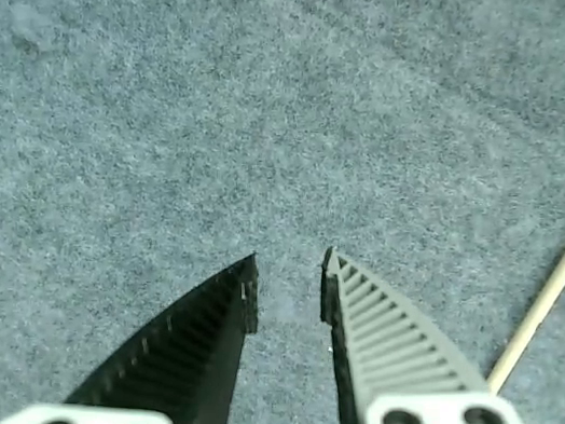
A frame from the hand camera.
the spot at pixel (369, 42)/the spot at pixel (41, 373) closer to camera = spot at pixel (369, 42)
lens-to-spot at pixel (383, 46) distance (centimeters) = 17.9
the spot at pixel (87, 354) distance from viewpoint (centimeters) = 22.0
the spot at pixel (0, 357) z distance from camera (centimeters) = 22.4
